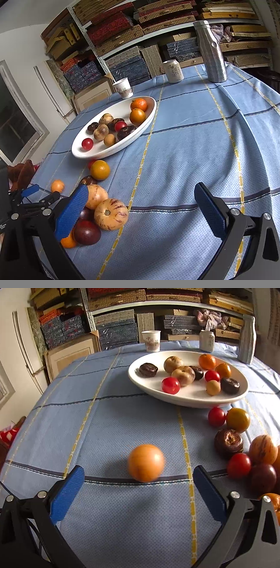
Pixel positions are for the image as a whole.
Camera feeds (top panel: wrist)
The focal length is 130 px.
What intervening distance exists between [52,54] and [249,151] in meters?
2.063

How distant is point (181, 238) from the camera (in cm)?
10.7

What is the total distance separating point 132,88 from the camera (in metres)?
0.637

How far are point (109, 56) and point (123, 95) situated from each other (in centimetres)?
103.2

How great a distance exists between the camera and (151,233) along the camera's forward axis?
0.417 feet

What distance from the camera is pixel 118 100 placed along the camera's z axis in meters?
0.604

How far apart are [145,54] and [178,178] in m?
1.358

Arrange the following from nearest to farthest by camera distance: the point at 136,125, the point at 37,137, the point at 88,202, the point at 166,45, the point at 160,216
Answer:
the point at 160,216
the point at 88,202
the point at 136,125
the point at 166,45
the point at 37,137

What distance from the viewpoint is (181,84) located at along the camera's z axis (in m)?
0.439

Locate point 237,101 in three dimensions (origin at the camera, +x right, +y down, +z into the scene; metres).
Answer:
(0.223, -0.092, 0.237)

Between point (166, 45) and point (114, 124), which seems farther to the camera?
point (166, 45)

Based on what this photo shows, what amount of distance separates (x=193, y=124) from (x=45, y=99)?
64.82 inches

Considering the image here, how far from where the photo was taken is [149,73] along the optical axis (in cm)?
129.2

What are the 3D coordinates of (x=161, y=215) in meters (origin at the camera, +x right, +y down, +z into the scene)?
(0.026, 0.093, 0.143)

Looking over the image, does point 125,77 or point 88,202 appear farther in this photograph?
point 125,77

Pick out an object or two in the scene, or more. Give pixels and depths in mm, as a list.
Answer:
- steel bottle [211, 52]: 292 mm
- lone orange fruit [57, 186]: 251 mm
- white plate [141, 129]: 252 mm

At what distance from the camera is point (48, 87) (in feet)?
4.120

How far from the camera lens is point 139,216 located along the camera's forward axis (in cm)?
15.6
